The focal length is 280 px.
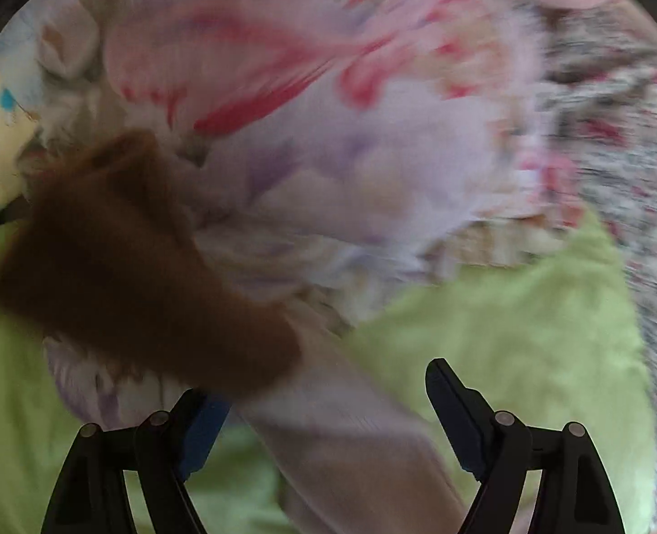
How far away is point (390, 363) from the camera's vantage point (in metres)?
0.17

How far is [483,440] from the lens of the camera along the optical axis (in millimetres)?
60

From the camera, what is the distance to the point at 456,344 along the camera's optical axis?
0.19 m

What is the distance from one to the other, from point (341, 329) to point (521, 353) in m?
0.18

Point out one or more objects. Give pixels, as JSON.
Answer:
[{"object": "brown cuff", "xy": [125, 271]}, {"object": "sleeve", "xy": [360, 457]}]

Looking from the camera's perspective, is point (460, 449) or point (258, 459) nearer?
point (460, 449)

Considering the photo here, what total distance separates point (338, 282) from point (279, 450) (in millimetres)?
100

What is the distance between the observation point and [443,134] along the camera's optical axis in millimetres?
116

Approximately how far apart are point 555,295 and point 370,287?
0.730 ft

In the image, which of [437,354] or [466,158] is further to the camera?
[437,354]

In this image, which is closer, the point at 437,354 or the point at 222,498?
the point at 222,498

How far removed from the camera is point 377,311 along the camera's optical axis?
177mm

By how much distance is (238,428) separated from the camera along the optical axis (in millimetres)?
123

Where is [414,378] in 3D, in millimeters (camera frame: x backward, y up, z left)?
(-169, -73, -57)

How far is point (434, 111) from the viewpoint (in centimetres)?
11.0

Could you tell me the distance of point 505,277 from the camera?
225mm

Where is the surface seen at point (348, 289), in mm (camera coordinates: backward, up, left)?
(-169, -14, -12)

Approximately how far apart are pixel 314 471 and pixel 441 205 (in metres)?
0.15
